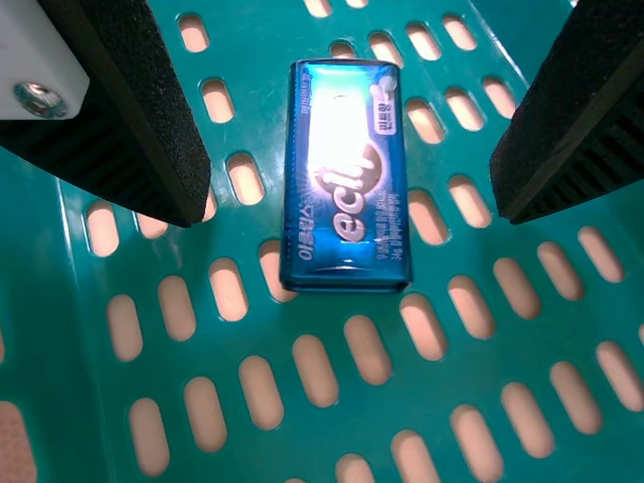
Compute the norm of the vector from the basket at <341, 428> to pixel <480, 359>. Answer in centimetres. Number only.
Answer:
4.9
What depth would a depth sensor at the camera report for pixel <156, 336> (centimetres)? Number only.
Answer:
12.8
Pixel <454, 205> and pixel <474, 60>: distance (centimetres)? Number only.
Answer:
6.9
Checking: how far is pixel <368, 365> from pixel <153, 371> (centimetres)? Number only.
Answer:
6.9
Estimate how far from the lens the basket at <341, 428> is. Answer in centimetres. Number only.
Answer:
11.8
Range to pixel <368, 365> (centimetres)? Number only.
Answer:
12.5
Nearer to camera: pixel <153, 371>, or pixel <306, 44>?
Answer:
pixel <153, 371>
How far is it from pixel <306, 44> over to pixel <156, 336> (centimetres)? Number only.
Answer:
13.0
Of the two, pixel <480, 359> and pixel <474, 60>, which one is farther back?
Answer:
pixel <474, 60>
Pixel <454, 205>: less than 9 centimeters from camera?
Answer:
no
